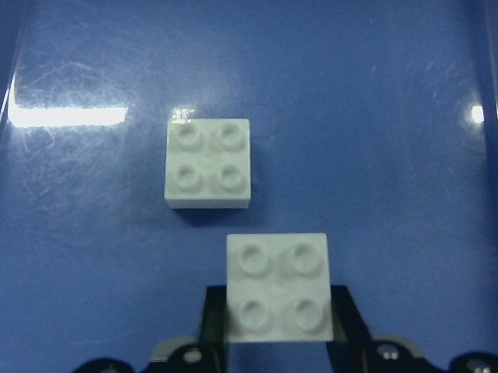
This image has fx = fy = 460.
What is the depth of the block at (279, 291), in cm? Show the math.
Real size ≈ 3.2 cm
Opposite edges: (278, 234), (280, 340)
Apparent size = √((280 − 278)² + (340 − 234)²) = 106 px
Depth = focal length × real size / apparent size = 460 × 3.2 / 106 = 13.9 cm
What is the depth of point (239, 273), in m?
0.14
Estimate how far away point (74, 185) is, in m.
0.19
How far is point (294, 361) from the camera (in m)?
0.17
